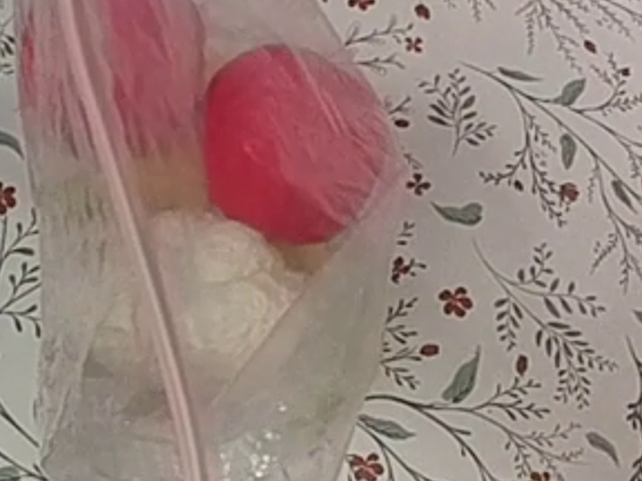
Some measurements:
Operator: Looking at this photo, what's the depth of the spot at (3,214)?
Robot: ~399 mm
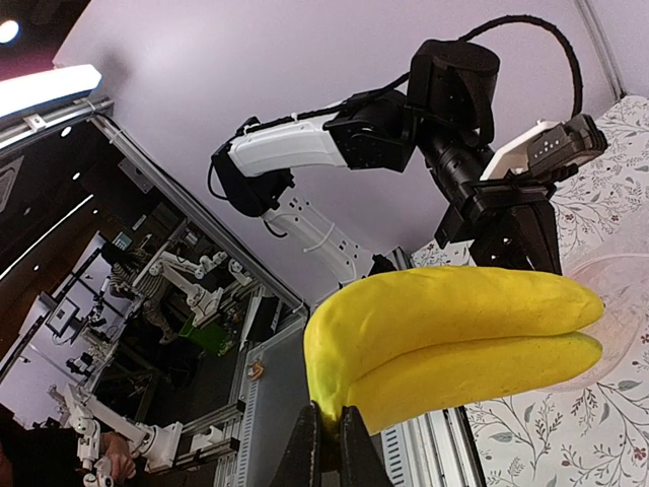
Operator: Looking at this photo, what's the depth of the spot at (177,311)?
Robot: ~3358 mm
